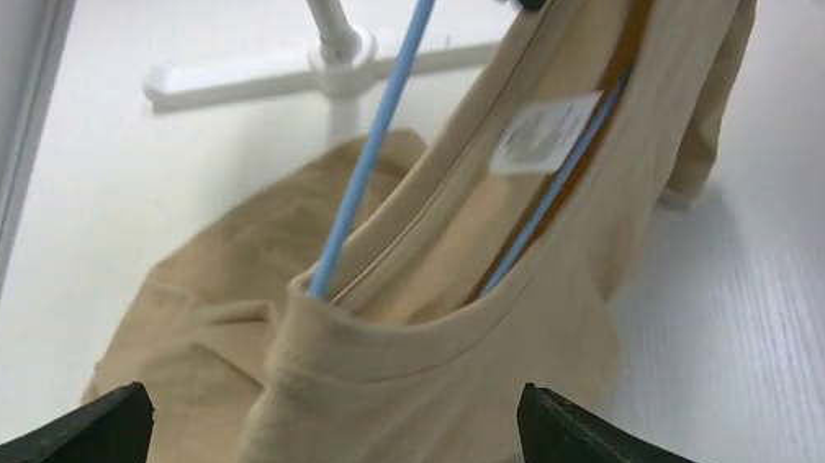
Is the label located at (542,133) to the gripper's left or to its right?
I'm going with right.
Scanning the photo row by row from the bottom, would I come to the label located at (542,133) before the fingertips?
No.
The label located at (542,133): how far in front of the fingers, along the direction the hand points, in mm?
The label located at (542,133) is 98 millimetres ahead.
